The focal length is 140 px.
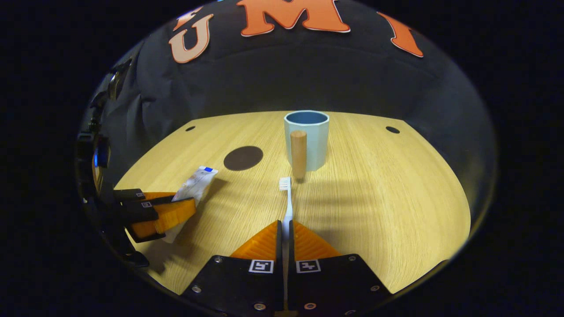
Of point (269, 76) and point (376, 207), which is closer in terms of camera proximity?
point (376, 207)

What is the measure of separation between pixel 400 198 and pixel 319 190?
149 millimetres

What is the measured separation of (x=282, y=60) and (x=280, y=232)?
1.679 feet

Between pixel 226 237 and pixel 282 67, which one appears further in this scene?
pixel 282 67

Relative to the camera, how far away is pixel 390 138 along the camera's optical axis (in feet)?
1.022

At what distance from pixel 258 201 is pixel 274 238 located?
10.5cm

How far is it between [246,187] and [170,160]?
0.313 m

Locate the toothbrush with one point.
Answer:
(288, 214)

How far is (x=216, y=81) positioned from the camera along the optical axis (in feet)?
1.455

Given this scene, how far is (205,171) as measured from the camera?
0.204 metres

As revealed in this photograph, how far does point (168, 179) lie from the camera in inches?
10.39

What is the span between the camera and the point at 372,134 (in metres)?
0.338

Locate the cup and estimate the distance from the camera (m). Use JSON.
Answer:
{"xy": [311, 138], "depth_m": 0.204}

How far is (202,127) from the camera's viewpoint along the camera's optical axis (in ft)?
1.671

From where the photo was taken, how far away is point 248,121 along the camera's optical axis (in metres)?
0.476

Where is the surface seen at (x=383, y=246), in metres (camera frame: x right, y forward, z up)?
(0.131, 0.117, -0.125)

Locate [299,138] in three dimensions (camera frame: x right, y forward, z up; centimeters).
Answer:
(2.0, 16.5, 3.2)

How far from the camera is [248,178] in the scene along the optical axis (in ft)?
0.821

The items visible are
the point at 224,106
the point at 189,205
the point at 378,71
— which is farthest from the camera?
the point at 224,106
